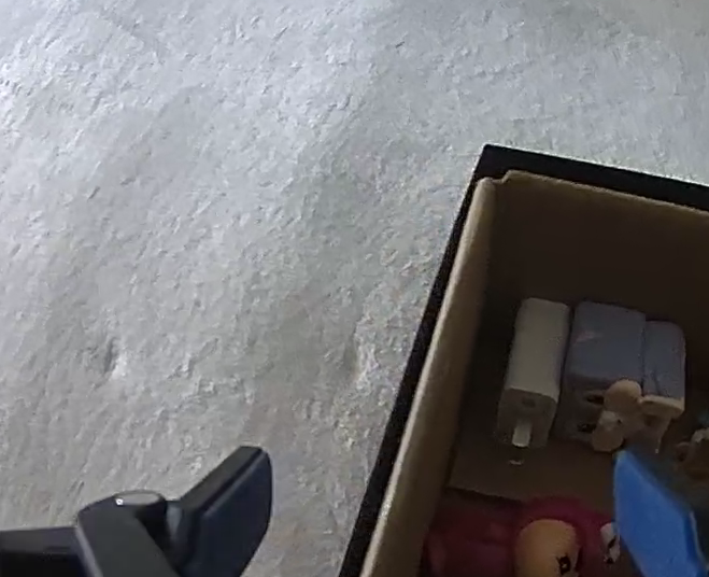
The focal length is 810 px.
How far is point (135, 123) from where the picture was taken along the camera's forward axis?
49.0cm

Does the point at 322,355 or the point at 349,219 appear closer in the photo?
the point at 322,355

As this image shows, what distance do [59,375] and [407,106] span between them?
263mm

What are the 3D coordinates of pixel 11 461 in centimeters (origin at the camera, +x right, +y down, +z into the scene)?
(-15.7, 7.8, 33.4)

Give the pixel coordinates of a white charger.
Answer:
(535, 370)

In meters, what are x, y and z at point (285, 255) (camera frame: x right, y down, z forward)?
(-0.035, -0.016, 0.401)

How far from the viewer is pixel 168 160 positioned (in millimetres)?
461

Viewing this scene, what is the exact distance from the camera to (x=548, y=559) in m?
0.254

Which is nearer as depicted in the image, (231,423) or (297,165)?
(231,423)

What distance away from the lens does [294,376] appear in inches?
13.88

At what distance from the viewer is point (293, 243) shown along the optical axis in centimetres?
40.5

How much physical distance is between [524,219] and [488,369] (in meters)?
0.069

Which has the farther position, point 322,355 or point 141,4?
point 141,4

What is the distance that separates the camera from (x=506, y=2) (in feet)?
1.894

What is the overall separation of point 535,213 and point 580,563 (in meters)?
0.127

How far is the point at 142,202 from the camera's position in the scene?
436 mm

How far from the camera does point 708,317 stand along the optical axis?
29.3 cm

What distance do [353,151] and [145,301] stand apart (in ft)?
0.490
